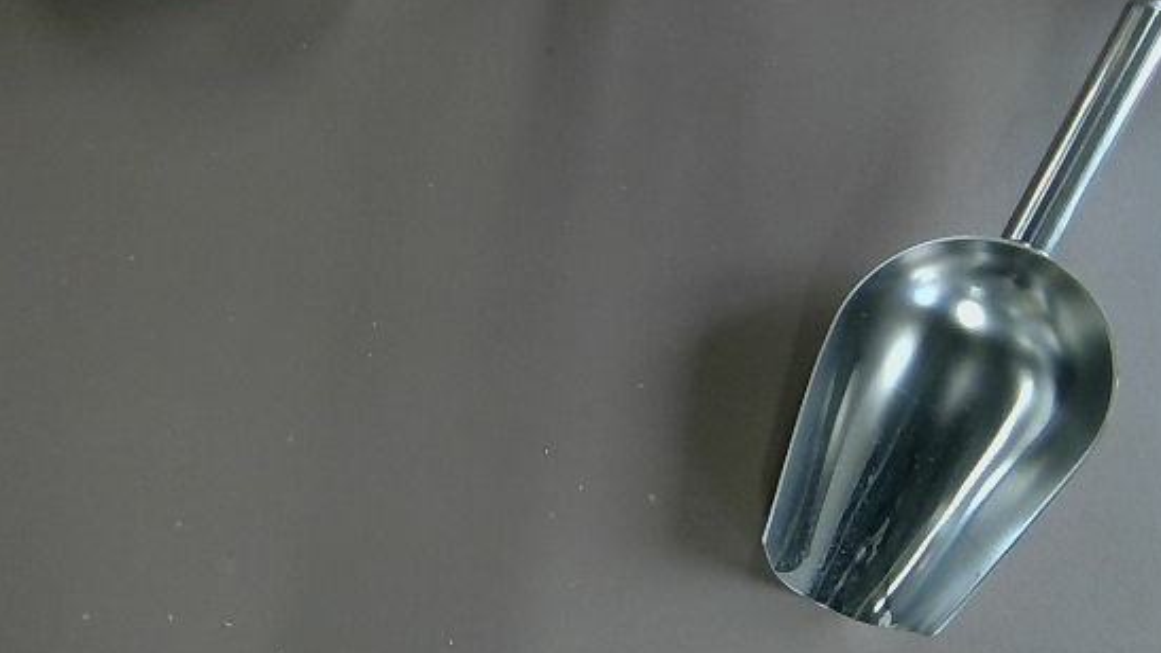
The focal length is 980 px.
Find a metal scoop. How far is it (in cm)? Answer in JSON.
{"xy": [954, 406], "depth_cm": 35.2}
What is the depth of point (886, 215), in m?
0.379
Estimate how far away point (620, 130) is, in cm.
38.5
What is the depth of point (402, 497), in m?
0.374
